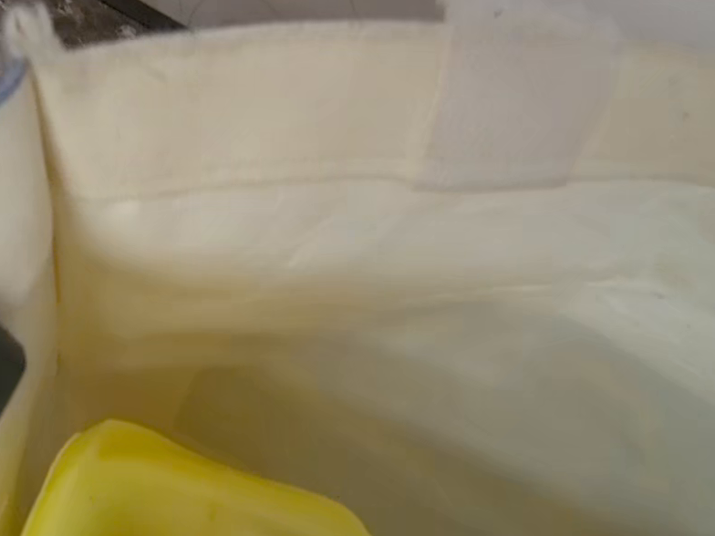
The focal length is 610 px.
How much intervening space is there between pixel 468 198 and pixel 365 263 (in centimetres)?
2.5

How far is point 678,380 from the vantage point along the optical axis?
0.609 ft

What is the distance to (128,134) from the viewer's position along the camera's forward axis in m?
0.097

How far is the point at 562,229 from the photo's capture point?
0.151 meters

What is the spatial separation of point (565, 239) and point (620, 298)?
2.6 cm

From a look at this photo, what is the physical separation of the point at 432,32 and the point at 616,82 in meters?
0.035

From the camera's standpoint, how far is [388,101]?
0.122m

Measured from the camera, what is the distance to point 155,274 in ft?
0.400

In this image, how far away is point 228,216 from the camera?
0.381 feet

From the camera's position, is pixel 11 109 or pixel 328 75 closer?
pixel 11 109

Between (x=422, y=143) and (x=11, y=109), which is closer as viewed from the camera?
(x=11, y=109)

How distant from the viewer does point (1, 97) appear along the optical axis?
78 millimetres

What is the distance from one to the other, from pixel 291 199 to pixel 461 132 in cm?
3.5

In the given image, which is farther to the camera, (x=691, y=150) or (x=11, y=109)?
(x=691, y=150)

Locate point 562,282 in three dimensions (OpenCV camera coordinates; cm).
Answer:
(4.5, 0.3, 16.6)

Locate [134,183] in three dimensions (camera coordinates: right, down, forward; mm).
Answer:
(-40, -14, 104)

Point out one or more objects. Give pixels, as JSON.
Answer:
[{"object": "big yellow bottle", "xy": [179, 505]}]

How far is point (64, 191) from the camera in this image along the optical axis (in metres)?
0.099
